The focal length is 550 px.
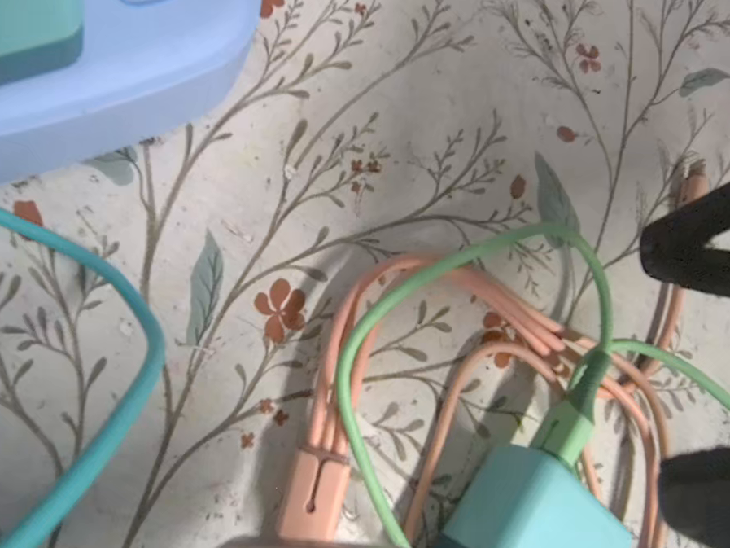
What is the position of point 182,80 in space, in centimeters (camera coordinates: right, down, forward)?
(-4.2, -4.2, 12.4)

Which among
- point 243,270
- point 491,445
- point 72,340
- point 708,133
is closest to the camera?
point 72,340

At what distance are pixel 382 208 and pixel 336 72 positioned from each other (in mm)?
42

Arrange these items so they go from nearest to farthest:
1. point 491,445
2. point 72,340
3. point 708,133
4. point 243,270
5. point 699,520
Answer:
point 699,520
point 72,340
point 243,270
point 491,445
point 708,133

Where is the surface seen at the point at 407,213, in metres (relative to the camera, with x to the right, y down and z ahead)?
(0.012, -0.018, 0.177)

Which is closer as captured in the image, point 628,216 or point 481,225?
point 481,225

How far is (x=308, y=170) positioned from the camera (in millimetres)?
165

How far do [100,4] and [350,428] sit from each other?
110mm

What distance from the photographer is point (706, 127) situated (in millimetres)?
243

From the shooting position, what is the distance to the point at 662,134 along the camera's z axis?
23.1 cm

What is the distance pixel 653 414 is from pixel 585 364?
0.118 ft

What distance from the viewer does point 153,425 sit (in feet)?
0.446

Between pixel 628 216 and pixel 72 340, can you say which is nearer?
pixel 72 340

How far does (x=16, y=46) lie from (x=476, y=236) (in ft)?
0.454

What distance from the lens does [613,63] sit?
0.226 meters

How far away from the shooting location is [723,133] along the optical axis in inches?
9.73

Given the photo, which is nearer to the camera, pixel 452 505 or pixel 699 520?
pixel 699 520

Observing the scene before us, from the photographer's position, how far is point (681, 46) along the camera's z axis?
0.244 m

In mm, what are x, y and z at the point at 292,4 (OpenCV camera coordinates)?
(-24, -78, 171)

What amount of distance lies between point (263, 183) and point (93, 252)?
0.051 m

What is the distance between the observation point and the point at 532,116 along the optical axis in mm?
205

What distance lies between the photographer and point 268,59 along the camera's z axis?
0.165m
